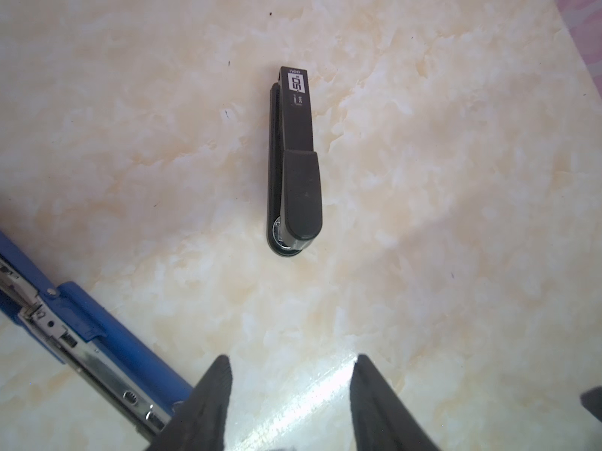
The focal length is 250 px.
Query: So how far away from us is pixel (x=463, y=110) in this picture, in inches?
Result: around 12 inches
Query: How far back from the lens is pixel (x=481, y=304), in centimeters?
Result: around 27 centimeters
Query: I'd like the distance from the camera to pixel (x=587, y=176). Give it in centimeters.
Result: around 33 centimeters
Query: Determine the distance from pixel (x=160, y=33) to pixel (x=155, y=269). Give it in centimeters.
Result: around 20 centimeters
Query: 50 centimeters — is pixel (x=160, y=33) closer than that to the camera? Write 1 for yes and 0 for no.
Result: 1
